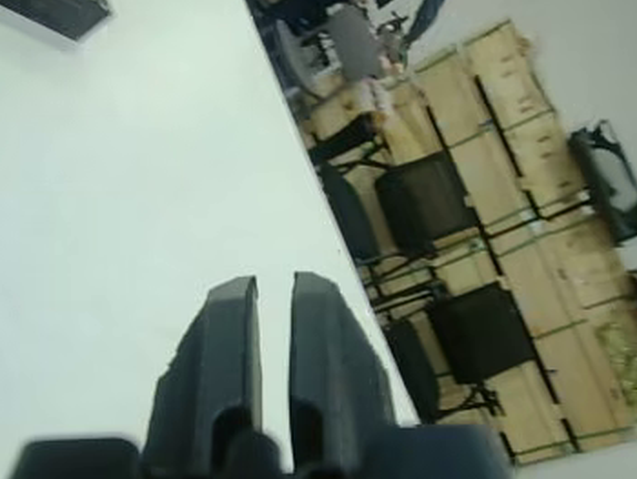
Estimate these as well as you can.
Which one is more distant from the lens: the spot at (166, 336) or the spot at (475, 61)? The spot at (475, 61)
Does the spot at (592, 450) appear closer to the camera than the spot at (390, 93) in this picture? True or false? True
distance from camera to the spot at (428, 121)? 3.26 meters
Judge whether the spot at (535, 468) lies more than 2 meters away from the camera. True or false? True
